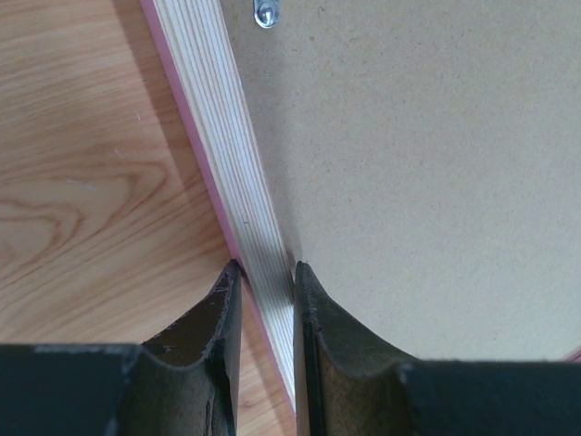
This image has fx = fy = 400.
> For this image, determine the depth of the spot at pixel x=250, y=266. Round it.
About 14 cm from the camera.
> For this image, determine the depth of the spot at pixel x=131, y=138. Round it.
About 12 cm from the camera.
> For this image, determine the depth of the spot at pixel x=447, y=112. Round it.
About 16 cm from the camera.
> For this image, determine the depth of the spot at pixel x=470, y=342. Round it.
About 26 cm from the camera.
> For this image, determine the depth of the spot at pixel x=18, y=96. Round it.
About 10 cm from the camera.
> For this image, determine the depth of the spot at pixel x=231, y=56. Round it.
About 11 cm from the camera.
